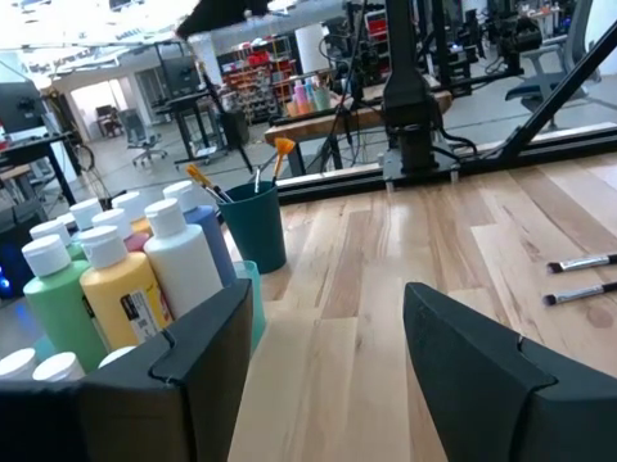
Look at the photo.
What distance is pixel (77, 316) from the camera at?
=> The depth is 11.2 inches.
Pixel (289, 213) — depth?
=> Close to 25.1 inches.
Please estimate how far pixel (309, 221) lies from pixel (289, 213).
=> About 2.2 inches, straight-line.
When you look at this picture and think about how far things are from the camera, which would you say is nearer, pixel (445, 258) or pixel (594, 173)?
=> Pretty sure it's pixel (445, 258).
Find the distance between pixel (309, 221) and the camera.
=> Pixel (309, 221) sits about 23.3 inches away.
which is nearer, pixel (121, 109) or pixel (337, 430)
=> Pretty sure it's pixel (337, 430).
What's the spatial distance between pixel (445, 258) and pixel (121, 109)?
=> 172.2 inches
